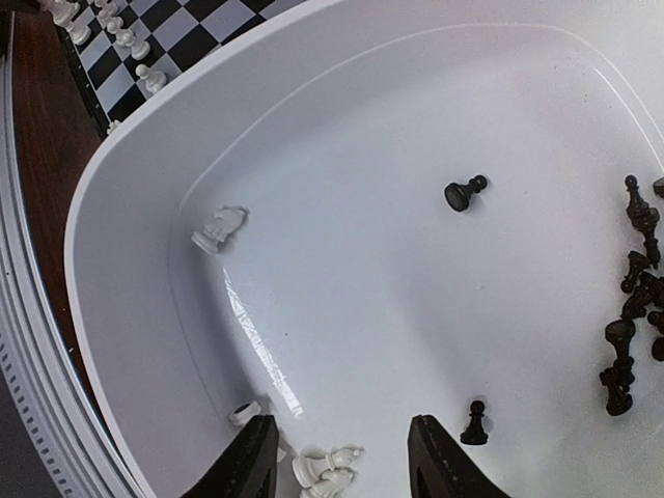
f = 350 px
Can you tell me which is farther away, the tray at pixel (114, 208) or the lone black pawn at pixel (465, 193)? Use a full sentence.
In terms of distance to the camera, between the tray at pixel (114, 208) and the lone black pawn at pixel (465, 193) the larger belongs to the lone black pawn.

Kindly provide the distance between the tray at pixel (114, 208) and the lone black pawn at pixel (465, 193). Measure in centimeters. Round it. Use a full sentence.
The estimated distance from the lone black pawn at pixel (465, 193) to the tray at pixel (114, 208) is 18cm.

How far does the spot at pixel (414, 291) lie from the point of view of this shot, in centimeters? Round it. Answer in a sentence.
The distance between the camera and the spot at pixel (414, 291) comes out to 18cm.

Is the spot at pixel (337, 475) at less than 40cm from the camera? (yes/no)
yes

